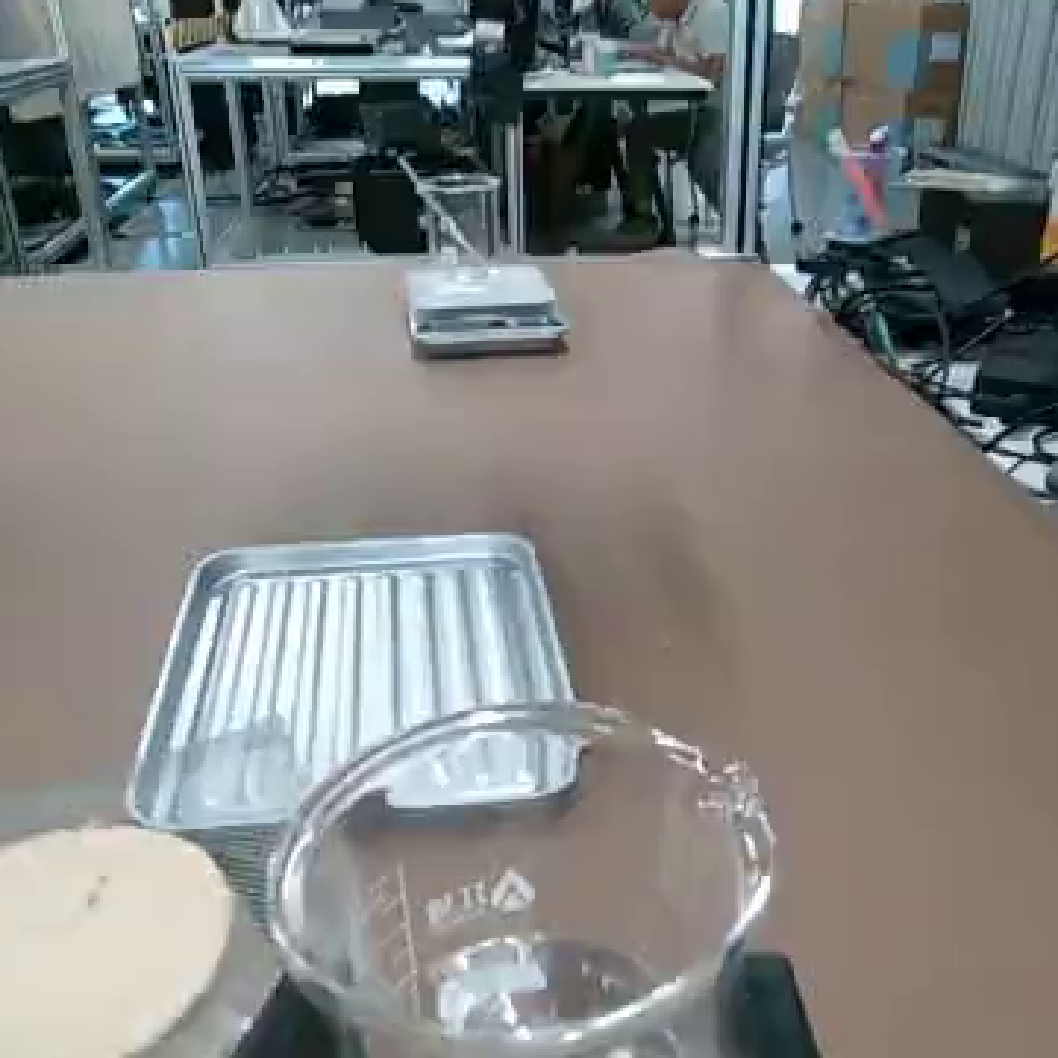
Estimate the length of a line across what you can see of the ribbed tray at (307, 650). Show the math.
True size ≈ 19.8 cm
Edge pixels: (156, 694), (563, 659)
Apparent size = √((563 - 156)² + (694 - 659)²) = 409 px
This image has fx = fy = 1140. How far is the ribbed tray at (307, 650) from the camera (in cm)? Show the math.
Distance from the camera = focal length · true size / apparent size = 1140 · 19.8 / 409 = 55.2 cm
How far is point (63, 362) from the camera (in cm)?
103.1
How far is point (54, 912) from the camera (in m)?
0.261
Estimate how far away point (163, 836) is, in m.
0.284
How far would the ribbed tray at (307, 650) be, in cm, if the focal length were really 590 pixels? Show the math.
Distance from the camera = focal length · true size / apparent size = 590 · 19.8 / 409 = 28.6 cm
